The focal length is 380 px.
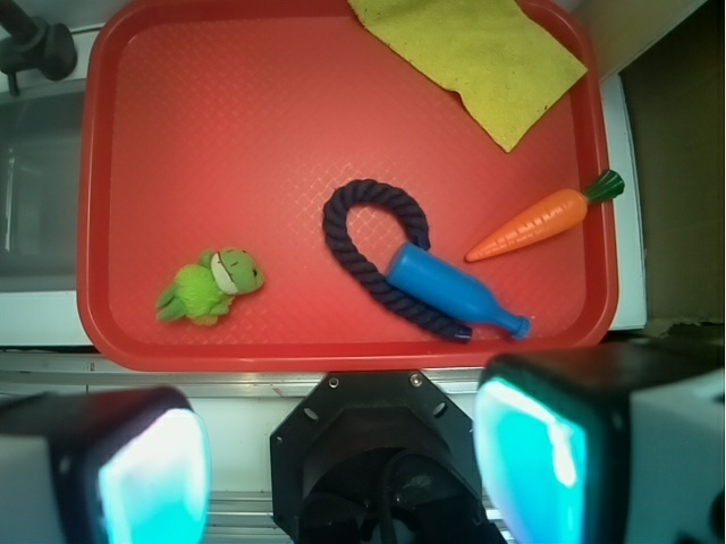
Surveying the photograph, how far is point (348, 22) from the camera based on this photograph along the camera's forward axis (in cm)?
30.8

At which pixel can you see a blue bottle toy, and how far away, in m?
(455, 290), 0.269 m

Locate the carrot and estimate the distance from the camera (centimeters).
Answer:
(534,223), 28.5 centimeters

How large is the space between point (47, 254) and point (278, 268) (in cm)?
19.5

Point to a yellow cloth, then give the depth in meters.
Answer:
(477,56), 0.302 meters

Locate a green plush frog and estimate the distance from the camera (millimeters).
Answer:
(210,283), 270 millimeters

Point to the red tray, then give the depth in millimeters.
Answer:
(227, 113), 301 millimeters

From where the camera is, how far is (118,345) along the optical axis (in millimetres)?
279

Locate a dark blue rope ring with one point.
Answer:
(373, 243)

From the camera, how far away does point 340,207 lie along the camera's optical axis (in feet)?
0.940

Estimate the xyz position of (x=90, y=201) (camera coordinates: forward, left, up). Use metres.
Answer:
(0.281, 0.199, 0.060)

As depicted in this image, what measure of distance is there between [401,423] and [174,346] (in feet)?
0.595

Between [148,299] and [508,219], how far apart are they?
297mm

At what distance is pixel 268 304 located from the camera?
29.4cm

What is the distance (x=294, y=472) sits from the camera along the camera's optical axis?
0.272m

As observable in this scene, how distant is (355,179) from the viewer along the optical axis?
0.943ft

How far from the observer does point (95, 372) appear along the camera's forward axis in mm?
292

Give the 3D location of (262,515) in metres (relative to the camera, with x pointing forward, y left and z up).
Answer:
(0.287, 0.065, -0.189)

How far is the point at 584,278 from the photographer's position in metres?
0.301

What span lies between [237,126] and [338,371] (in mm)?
211
